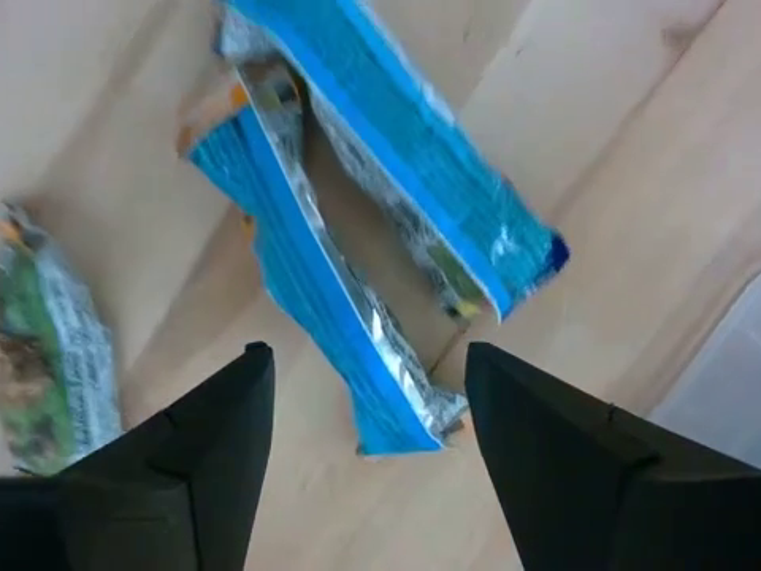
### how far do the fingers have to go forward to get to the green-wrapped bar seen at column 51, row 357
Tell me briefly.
About 1.6 inches along the axis.

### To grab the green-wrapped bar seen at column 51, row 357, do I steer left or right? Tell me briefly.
Should be left.

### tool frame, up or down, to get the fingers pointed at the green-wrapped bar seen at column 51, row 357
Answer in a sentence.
It's down in the gripper's frame.

